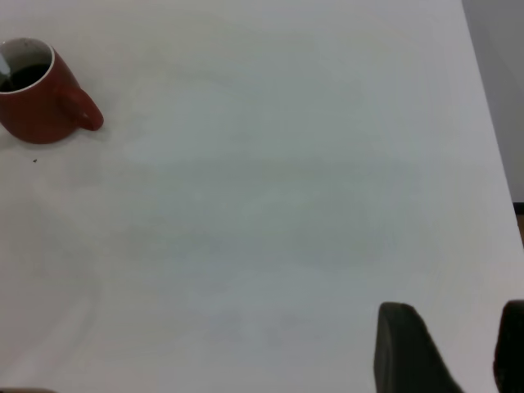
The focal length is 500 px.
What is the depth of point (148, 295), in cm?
49.0
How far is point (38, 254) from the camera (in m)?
0.51
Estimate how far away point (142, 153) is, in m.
0.57
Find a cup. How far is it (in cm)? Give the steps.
Position in the image: (37, 106)
Edges: (51, 47), (51, 142)
Size in the image = 142 − 47 = 95 px
Physical size ≈ 11.0 cm
Depth = focal length × physical size / size in the image = 500 × 11.0 / 95 = 57.9 cm
